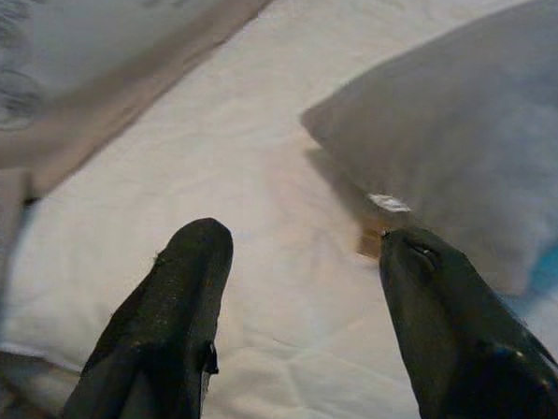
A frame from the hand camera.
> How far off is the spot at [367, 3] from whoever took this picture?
Approximately 86.0 cm.
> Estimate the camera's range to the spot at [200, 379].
Approximately 7.1 cm.
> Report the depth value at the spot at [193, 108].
Approximately 58.5 cm.
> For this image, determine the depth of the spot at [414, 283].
Approximately 7.9 cm.
